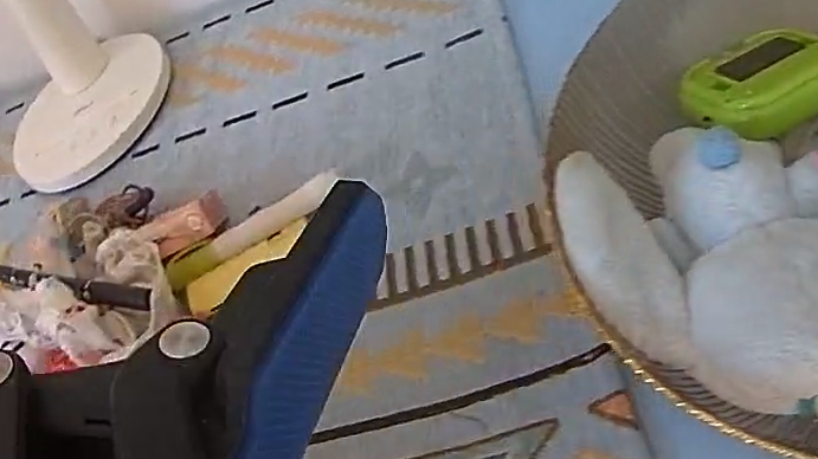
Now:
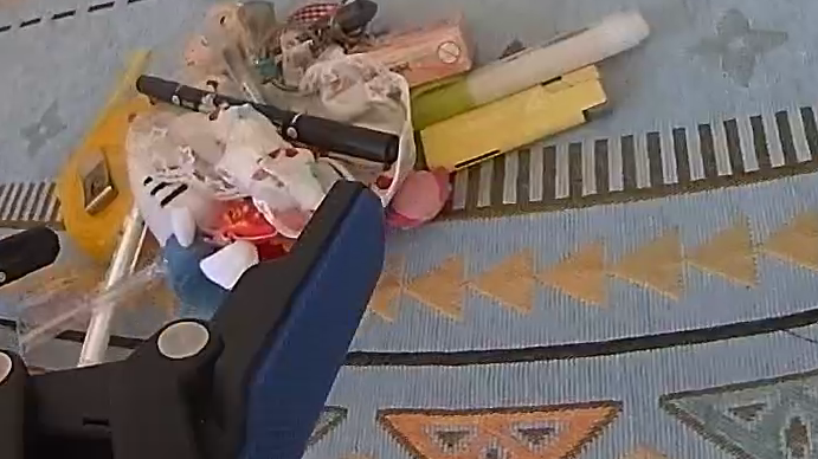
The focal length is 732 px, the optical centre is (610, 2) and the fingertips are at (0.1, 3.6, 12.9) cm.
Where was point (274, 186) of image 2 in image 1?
[70, 333]
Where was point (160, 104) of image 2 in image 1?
[3, 285]
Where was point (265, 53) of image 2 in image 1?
[70, 238]
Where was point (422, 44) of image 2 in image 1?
[176, 217]
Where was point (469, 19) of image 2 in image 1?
[220, 193]
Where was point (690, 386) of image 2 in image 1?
out of view
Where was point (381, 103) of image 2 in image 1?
[145, 267]
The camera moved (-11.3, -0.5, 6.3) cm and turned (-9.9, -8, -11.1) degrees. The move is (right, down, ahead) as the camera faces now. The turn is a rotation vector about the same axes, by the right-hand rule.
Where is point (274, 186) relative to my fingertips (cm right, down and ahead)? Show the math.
Same point in image 1: (70, 333)
Lens distortion: too large to triangulate
Estimated depth ~ 22.4 cm
Right of the camera ~ -11.4 cm
Down from the camera ~ 6.2 cm
Offset = (right, down, depth) - fingertips = (-11.4, 6.2, 22.4) - (0.1, 3.6, 12.9) = (-11.5, 2.6, 9.5) cm
Between the fingers? no
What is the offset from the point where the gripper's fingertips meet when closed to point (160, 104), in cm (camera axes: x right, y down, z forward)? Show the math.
Same point in image 1: (3, 285)
Lens distortion: too large to triangulate
Estimated depth ~ 27.3 cm
Right of the camera ~ -19.6 cm
Down from the camera ~ 4.4 cm
Offset = (right, down, depth) - fingertips = (-19.6, 4.4, 27.3) - (0.1, 3.6, 12.9) = (-19.7, 0.8, 14.4) cm
Between the fingers? no
